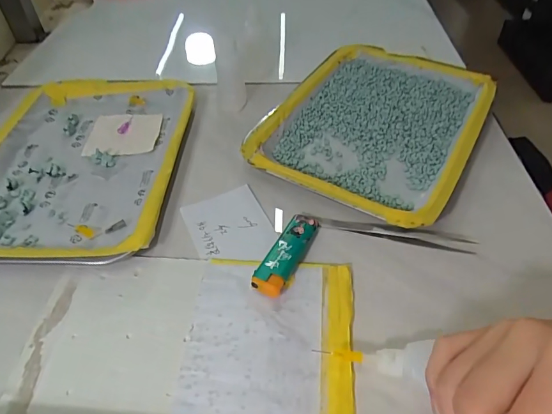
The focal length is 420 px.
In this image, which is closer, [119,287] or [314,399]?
[314,399]

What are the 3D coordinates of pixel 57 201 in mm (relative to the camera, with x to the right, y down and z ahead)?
(-198, -5, 375)

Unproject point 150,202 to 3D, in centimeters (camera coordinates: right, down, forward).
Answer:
(-10.4, -0.4, 34.5)

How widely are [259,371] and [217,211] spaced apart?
145 mm

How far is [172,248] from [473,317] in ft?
0.749

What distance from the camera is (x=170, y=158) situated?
1.249 ft

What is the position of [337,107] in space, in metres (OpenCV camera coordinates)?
(0.065, -0.107, 0.446)

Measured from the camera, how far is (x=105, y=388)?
0.257 m

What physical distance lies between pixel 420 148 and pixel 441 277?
0.144 meters

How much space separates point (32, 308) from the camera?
301 millimetres

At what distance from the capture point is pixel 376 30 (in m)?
0.840

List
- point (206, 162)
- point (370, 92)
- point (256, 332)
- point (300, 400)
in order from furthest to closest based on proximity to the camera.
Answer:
point (370, 92) > point (206, 162) > point (256, 332) > point (300, 400)

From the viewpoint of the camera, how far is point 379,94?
46.1 centimetres

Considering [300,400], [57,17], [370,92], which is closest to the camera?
[300,400]

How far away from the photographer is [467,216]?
34.5cm

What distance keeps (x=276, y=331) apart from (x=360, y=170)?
0.581 ft

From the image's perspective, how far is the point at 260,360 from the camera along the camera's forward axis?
10.44 inches

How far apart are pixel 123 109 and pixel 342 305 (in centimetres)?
34.1

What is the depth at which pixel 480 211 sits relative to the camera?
34.9cm

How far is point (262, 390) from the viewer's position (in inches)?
9.93

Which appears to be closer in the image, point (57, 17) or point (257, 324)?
point (257, 324)

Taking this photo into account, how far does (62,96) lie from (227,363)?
0.386 meters

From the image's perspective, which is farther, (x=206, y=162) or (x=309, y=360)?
(x=206, y=162)
